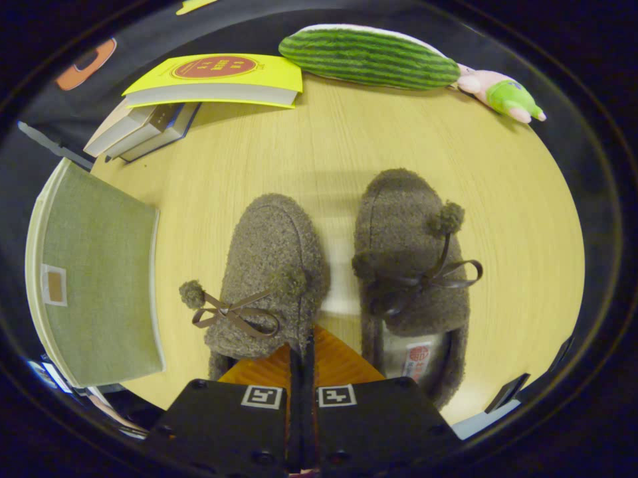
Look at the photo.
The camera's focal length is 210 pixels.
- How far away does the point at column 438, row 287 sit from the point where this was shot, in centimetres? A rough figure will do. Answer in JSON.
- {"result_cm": 11}
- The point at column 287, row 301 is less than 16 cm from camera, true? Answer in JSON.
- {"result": true}
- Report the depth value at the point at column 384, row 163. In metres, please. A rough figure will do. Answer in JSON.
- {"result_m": 0.21}
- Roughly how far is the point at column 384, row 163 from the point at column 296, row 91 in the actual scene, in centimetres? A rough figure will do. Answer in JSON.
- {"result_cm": 18}
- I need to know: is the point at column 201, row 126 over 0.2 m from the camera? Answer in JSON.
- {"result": true}
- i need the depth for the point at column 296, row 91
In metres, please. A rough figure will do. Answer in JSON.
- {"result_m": 0.23}
